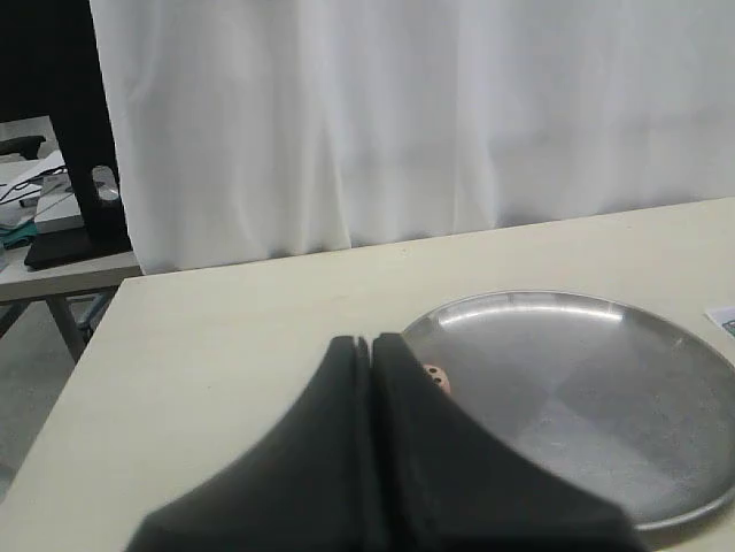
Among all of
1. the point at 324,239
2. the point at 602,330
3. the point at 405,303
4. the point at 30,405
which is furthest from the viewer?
the point at 30,405

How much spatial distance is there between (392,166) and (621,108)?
0.916 feet

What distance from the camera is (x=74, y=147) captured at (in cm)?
79.4

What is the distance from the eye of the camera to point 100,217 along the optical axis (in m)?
0.863

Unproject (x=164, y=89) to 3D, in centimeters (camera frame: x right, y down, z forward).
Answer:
(-20.6, -16.6, 58.6)

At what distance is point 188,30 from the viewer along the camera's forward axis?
1.850ft

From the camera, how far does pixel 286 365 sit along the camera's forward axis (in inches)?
19.38

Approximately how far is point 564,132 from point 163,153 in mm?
461

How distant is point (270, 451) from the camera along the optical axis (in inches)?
2.84

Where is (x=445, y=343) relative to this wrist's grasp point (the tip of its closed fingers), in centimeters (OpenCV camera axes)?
(6.7, 4.8, 36.5)

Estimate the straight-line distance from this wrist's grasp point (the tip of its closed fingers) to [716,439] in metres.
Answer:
0.352

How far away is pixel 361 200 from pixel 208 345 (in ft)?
0.827

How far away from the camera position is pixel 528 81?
0.643m

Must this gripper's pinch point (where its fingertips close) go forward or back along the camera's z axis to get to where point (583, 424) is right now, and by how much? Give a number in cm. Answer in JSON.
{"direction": "forward", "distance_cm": 27.4}

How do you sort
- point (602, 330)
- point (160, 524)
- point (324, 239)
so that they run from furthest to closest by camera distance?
point (324, 239), point (602, 330), point (160, 524)

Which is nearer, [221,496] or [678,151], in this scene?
[221,496]

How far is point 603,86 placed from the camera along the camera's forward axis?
0.654 meters

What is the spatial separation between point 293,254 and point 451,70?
0.281m

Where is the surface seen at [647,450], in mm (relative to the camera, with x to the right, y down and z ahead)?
(182, 129, 369)

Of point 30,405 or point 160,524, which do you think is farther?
point 30,405

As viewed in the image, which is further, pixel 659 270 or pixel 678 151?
pixel 678 151

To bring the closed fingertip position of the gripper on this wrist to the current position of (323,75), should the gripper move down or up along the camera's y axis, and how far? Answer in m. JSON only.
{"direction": "up", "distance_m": 0.216}

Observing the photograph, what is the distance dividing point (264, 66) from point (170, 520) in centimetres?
58.1

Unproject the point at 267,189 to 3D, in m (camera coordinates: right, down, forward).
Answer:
(-0.113, -0.070, 0.649)

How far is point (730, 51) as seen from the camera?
653mm

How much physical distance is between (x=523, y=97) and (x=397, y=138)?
15.1 cm

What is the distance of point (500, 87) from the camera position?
64.2 cm
